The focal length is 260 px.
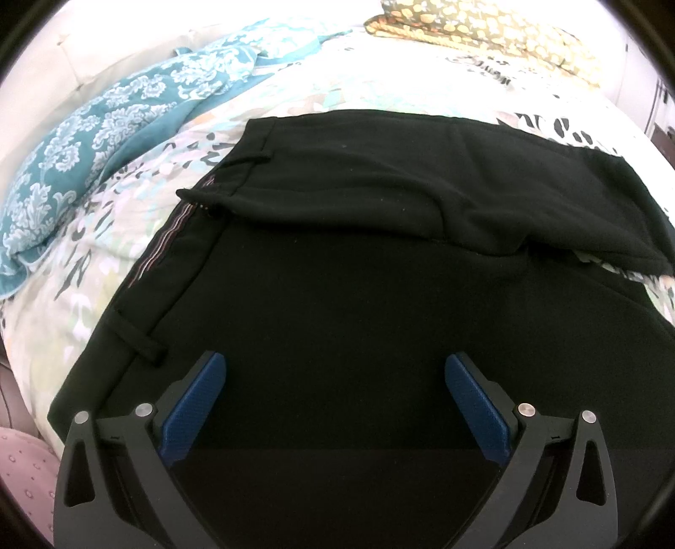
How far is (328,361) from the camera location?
10.1 centimetres

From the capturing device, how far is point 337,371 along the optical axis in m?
0.099

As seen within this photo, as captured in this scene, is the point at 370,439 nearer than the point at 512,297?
Yes

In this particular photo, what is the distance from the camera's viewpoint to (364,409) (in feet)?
0.299

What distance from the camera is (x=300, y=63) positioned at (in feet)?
1.472

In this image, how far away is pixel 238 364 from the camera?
4.04 inches

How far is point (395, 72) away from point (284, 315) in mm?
475

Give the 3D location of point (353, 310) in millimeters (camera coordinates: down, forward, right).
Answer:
(13, 112, 8)

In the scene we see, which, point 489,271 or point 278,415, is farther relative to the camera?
point 489,271

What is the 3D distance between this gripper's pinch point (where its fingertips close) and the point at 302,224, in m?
0.067

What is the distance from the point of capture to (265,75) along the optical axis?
41.9cm

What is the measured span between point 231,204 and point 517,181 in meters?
0.217

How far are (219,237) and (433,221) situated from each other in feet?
0.407

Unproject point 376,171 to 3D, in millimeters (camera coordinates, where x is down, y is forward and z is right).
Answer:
(-67, 149, 26)

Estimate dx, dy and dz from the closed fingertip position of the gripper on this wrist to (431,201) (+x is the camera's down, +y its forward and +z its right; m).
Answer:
(-0.078, 0.002, 0.054)

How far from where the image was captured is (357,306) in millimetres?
112

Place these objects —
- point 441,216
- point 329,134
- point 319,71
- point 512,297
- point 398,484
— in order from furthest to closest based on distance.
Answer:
point 319,71
point 329,134
point 441,216
point 512,297
point 398,484

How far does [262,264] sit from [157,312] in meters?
0.067

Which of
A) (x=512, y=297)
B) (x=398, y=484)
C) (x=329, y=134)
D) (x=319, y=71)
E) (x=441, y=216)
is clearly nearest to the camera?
(x=398, y=484)

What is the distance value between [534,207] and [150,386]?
25.3 cm

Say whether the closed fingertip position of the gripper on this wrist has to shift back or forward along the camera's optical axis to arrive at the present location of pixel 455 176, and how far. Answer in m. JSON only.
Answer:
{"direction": "forward", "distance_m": 0.036}

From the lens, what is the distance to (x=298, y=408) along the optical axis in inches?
3.64

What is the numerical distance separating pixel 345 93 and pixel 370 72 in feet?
0.454

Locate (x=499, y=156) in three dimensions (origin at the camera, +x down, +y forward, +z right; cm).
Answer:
(-11.5, 18.6, 15.4)

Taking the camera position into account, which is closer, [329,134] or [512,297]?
[512,297]

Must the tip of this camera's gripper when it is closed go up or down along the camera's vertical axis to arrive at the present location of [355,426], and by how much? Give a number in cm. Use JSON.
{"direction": "down", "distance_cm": 2.1}

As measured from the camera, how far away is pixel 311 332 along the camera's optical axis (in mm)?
108
